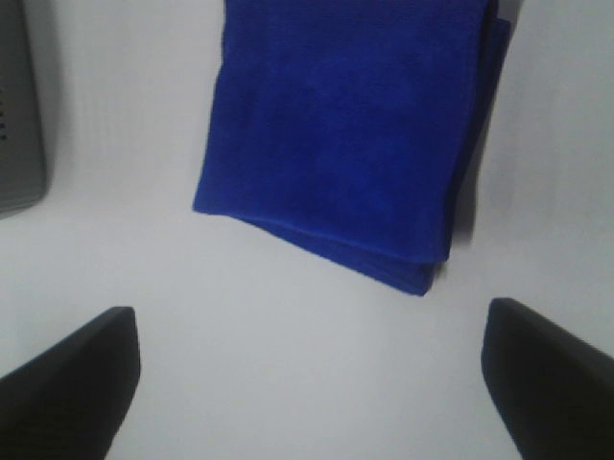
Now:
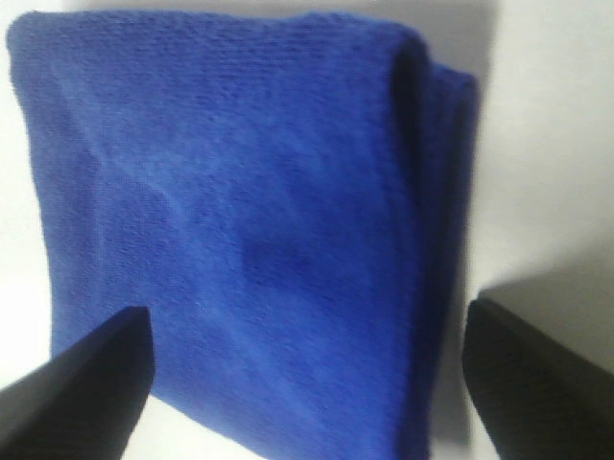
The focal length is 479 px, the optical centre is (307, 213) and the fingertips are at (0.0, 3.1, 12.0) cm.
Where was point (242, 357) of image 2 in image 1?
[345, 186]
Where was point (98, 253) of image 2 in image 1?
[253, 128]
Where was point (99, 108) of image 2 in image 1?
[292, 33]
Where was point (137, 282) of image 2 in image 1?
[278, 145]
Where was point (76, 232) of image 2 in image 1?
[239, 115]
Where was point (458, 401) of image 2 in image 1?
[470, 206]
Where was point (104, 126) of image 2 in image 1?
[290, 44]
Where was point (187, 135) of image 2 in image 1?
[355, 44]
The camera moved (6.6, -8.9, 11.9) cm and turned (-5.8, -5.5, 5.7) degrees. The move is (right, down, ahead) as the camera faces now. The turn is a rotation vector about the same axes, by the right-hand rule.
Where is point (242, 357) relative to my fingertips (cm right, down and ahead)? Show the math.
Same point in image 1: (345, 186)
Lens distortion: small
With the camera's turn undone = (345, 186) rotated by (5.8, 5.5, -5.7) degrees = (387, 130)
Parallax in y = 130 − 357 = -227 px
Pixels from centre = 130 − 213 = -83 px
Depth = (focal length × move down − pixels from centre × move ahead) ÷ parallax = (479 × (-8.9) − (-83) × 11.9) ÷ (-227) = (-4263.1 − (-987.7)) ÷ (-227) = -3275.4 ÷ (-227) = 14.4 cm
Right of the camera = (x − centre x) × depth ÷ focal length = (242 − 307) × 14.4 ÷ 479 = -2.0 cm
Down from the camera = (y − centre y) × depth ÷ focal length = (357 − 213) × 14.4 ÷ 479 = 4.3 cm
Offset = (right, down, depth) − fingertips = (-2.0, 4.3, 14.4) − (0.0, 3.1, 12.0) = (-2.0, 1.2, 2.4) cm
Between the fingers? no
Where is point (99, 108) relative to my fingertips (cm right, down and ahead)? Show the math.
Same point in image 1: (292, 33)
Lens distortion: small
With the camera's turn undone = (292, 33) rotated by (5.8, 5.5, -5.7) degrees = (317, -24)
Parallax in x = 317 − 99 = 218 px
Pixels from centre = 317 − 307 = 10 px
Depth = (focal length × move right − pixels from centre × move ahead) ÷ parallax = (479 × 6.6 − 10 × 11.9) ÷ 218 = (3161.4 − 119) ÷ 218 = 3042.4 ÷ 218 = 14.0 cm
Right of the camera = (x − centre x) × depth ÷ focal length = (99 − 307) × 14.0 ÷ 479 = -6.1 cm
Down from the camera = (y − centre y) × depth ÷ focal length = (108 − 213) × 14.0 ÷ 479 = -3.1 cm
Offset = (right, down, depth) − fingertips = (-6.1, -3.1, 14.0) − (0.0, 3.1, 12.0) = (-6.1, -6.2, 2.0) cm
Between the fingers? no
